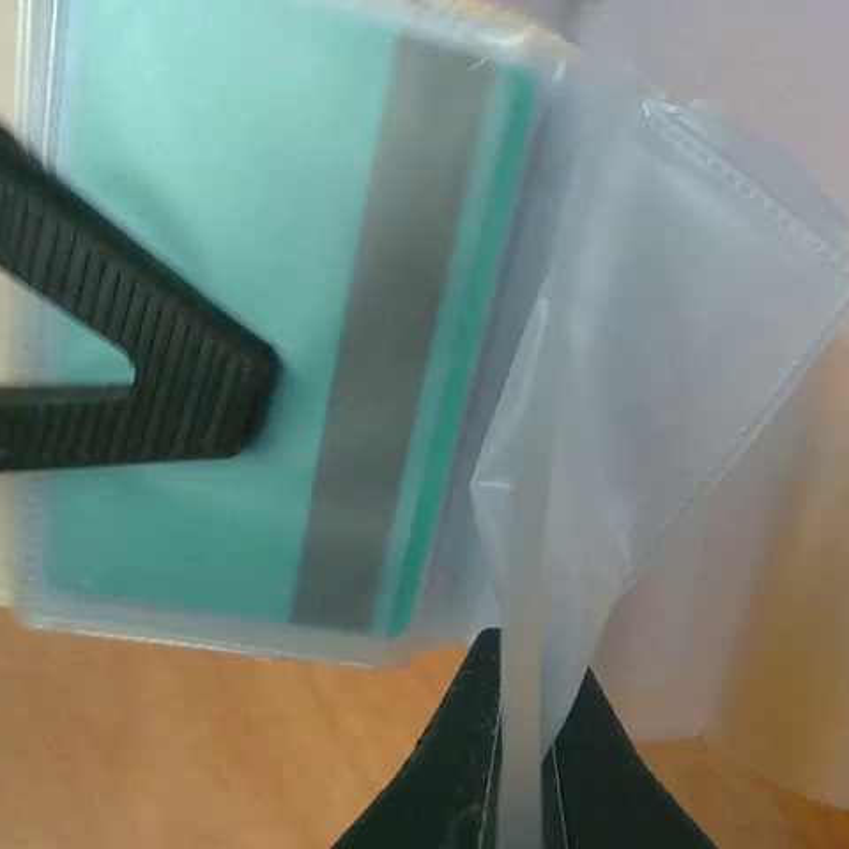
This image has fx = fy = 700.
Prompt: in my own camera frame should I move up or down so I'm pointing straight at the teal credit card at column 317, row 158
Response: up

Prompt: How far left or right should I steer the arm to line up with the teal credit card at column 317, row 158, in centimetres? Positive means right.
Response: -2.6

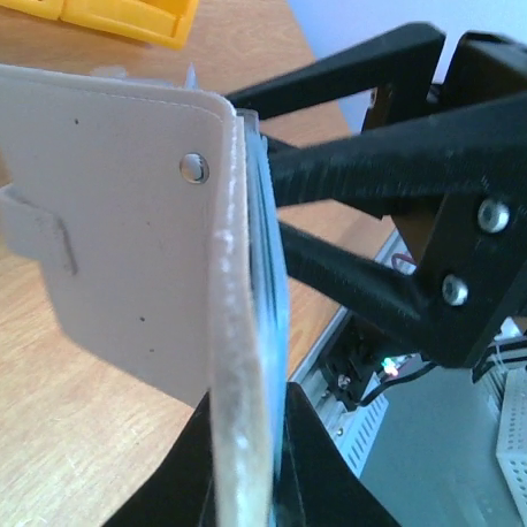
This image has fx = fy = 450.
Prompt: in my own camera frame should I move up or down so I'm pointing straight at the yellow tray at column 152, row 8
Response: up

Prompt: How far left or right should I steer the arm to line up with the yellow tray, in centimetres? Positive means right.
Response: -8.8

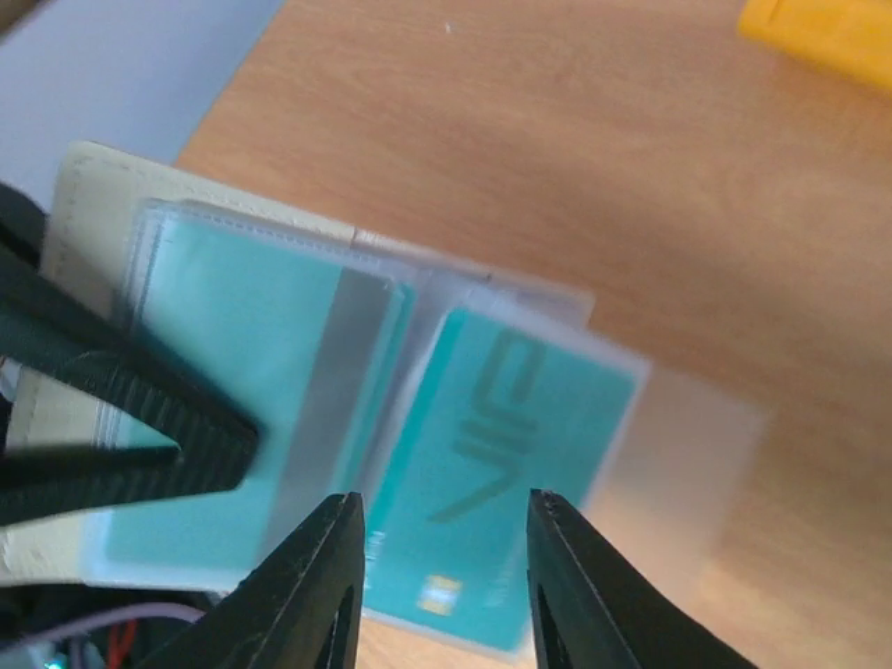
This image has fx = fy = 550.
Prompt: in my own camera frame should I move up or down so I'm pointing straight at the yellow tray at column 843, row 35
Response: up

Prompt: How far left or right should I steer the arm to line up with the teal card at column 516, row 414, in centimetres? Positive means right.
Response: 1.8

